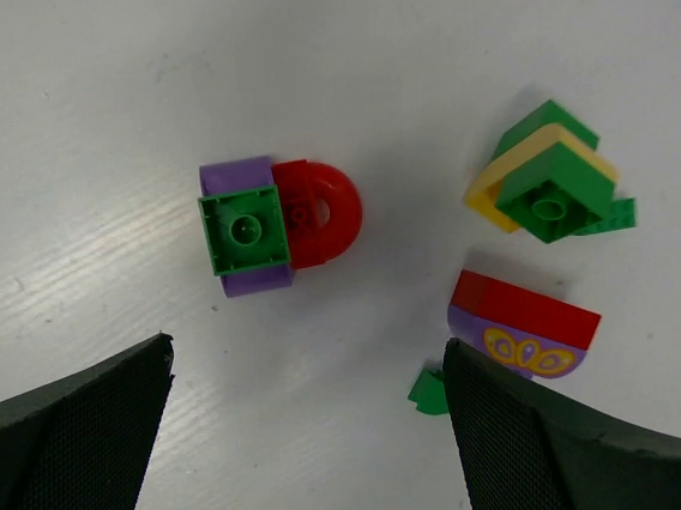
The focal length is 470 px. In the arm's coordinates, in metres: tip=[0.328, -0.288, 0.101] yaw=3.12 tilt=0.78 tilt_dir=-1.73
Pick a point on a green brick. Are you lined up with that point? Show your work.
Green brick: at (556, 194)
Going straight down, the gripper lands at: (289, 303)
Error right in the picture ≈ 0.102 m
Error up in the picture ≈ 0.052 m
Picture right, in the arm's axes = (cos(yaw), sin(yaw)) = (cos(3.12), sin(3.12)) = (-1.000, 0.022)
Picture up, in the arm's axes = (-sin(yaw), cos(yaw)) = (-0.022, -1.000)
Move = error right × picture right + error up × picture up = 0.102 × (-1.000, 0.022) + 0.052 × (-0.022, -1.000) = (-0.103, -0.050) m
Target = tip + move = (0.328, -0.288) + (-0.103, -0.050) = (0.225, -0.338) m
Distance to move = √((-0.103)² + (-0.050)²) = 0.114 m
Lined up (within 0.02 m)? 0.114 ≥ 0.02, so no
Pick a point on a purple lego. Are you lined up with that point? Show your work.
Purple lego: at (526, 353)
Going straight down, the gripper lands at: (289, 303)
Error right in the picture ≈ 0.112 m
Error up in the picture ≈ -0.021 m
Picture right, in the arm's axes = (cos(yaw), sin(yaw)) = (cos(3.12), sin(3.12)) = (-1.000, 0.022)
Picture up, in the arm's axes = (-sin(yaw), cos(yaw)) = (-0.022, -1.000)
Move = error right × picture right + error up × picture up = 0.112 × (-1.000, 0.022) + (-0.021) × (-0.022, -1.000) = (-0.112, 0.023) m
Target = tip + move = (0.328, -0.288) + (-0.112, 0.023) = (0.216, -0.265) m
Distance to move = √((-0.112)² + 0.023²) = 0.114 m
Lined up (within 0.02 m)? 0.114 ≥ 0.02, so no
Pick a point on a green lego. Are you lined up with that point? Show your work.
Green lego: at (245, 230)
Going straight down, the gripper lands at: (289, 303)
Error right in the picture ≈ -0.021 m
Error up in the picture ≈ 0.037 m
Picture right, in the arm's axes = (cos(yaw), sin(yaw)) = (cos(3.12), sin(3.12)) = (-1.000, 0.022)
Picture up, in the arm's axes = (-sin(yaw), cos(yaw)) = (-0.022, -1.000)
Move = error right × picture right + error up × picture up = -0.021 × (-1.000, 0.022) + 0.037 × (-0.022, -1.000) = (0.020, -0.037) m
Target = tip + move = (0.328, -0.288) + (0.020, -0.037) = (0.348, -0.325) m
Distance to move = √(0.020² + (-0.037)²) = 0.042 m
Lined up (within 0.02 m)? 0.042 ≥ 0.02, so no
